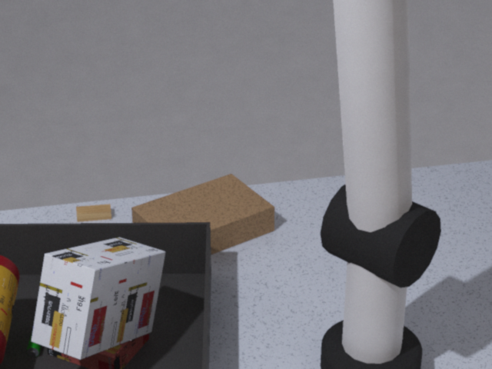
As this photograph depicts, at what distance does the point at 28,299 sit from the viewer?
126.3 cm

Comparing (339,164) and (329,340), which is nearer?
(329,340)

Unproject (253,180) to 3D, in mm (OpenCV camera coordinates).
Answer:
(20, -11, 2897)

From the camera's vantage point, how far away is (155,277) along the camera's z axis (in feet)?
3.752

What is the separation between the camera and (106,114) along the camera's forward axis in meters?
3.230

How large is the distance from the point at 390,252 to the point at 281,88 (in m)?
2.397

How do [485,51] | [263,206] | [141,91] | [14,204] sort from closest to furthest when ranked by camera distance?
[263,206] < [14,204] < [141,91] < [485,51]

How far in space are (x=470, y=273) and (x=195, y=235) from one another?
341 millimetres

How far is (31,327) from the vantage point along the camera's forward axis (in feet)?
3.998

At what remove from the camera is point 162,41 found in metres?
3.695

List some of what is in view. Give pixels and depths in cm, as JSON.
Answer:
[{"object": "box", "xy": [97, 296], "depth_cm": 104.5}]

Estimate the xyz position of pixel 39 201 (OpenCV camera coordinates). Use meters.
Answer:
(-0.541, 0.043, 2.805)

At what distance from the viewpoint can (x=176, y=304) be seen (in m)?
1.256

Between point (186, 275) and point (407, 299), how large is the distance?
0.879 feet

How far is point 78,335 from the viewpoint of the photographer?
41.10 inches

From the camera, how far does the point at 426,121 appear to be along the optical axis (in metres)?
3.193

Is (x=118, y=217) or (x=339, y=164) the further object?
(x=339, y=164)

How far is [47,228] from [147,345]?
0.196 m
